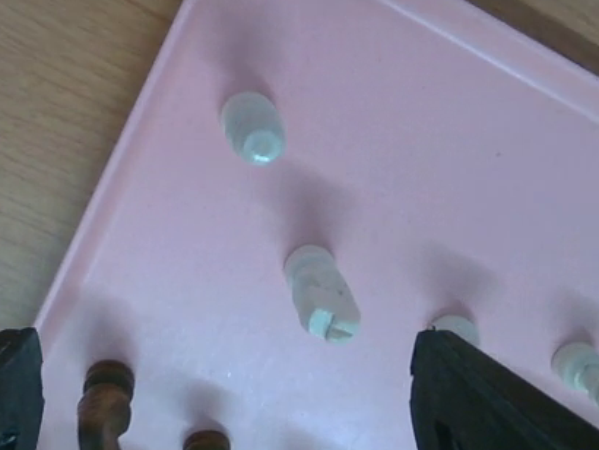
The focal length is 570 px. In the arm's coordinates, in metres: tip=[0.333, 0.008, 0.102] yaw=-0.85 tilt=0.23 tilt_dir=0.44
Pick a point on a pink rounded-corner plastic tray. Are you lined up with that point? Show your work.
Pink rounded-corner plastic tray: at (474, 177)
Where the gripper would land: (210, 212)
Error right in the picture ≈ 0.084 m
Error up in the picture ≈ 0.009 m
Picture right, in the arm's axes = (cos(yaw), sin(yaw)) = (cos(-0.85), sin(-0.85)) = (0.660, -0.751)
Picture up, in the arm's axes = (-sin(yaw), cos(yaw)) = (0.751, 0.660)
Move = error right × picture right + error up × picture up = 0.084 × (0.660, -0.751) + 0.009 × (0.751, 0.660) = (0.062, -0.057) m
Target = tip + move = (0.333, 0.008) + (0.062, -0.057) = (0.395, -0.049) m
Length of the move = √(0.062² + (-0.057)²) = 0.084 m
Lined up (within 0.02 m)? 0.084 ≥ 0.02, so no
